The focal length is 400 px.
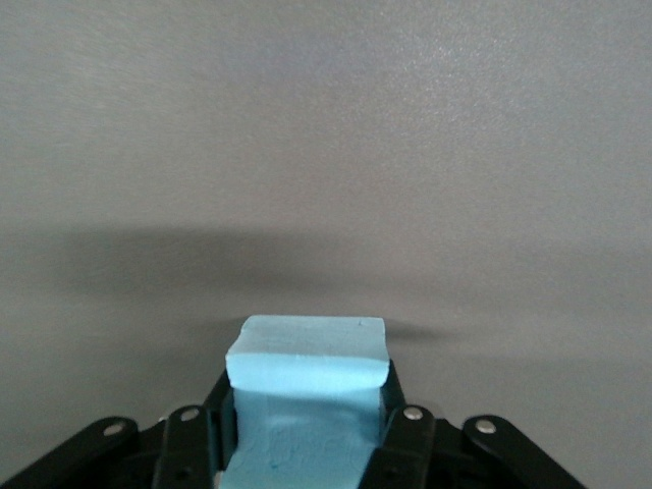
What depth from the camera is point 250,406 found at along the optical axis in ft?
0.464

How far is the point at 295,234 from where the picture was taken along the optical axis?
0.181m

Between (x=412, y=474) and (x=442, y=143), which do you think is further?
(x=442, y=143)

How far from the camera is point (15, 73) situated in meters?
0.166

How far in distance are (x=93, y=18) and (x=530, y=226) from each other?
8.30 inches

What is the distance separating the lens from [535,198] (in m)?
0.180

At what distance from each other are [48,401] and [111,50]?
170 millimetres

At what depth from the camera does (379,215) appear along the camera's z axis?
180mm

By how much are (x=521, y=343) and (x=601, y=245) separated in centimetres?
6.0

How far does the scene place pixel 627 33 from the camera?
0.167 meters

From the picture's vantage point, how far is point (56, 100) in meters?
0.168

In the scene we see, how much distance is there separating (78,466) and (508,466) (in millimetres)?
102

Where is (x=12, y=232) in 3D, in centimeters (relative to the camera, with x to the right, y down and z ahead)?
(-14.4, -0.6, 17.8)

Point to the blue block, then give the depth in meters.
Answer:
(307, 352), 0.145 meters

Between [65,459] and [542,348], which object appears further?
[542,348]

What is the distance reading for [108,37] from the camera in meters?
0.164

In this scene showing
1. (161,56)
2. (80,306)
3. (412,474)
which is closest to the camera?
(412,474)

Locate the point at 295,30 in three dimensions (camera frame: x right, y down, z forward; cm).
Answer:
(-1.4, -9.1, 16.5)
